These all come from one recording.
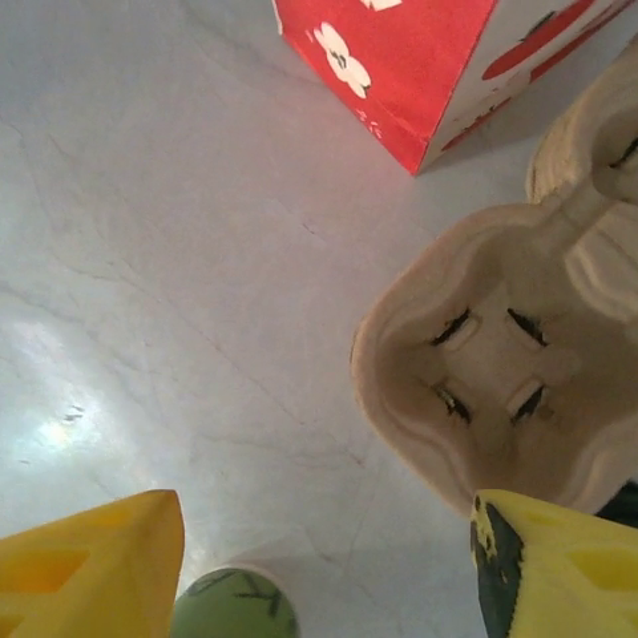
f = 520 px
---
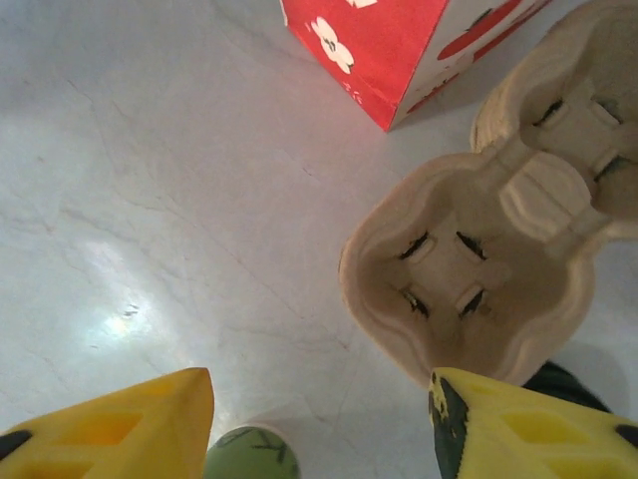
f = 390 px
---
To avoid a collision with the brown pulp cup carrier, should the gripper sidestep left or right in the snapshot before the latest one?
left
